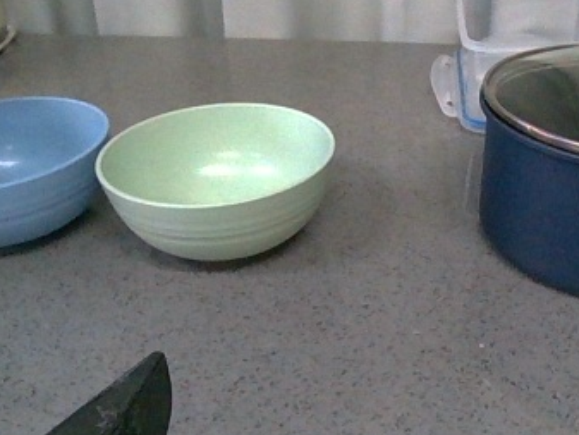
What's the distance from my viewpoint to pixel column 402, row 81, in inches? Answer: approximately 25.3 in
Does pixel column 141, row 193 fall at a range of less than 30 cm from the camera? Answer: no
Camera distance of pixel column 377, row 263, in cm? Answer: approximately 39.0 cm
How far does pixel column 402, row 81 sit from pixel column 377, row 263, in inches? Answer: approximately 11.9 in
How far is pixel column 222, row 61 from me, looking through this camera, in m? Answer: approximately 0.727 m
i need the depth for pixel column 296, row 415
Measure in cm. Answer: approximately 29.8 cm
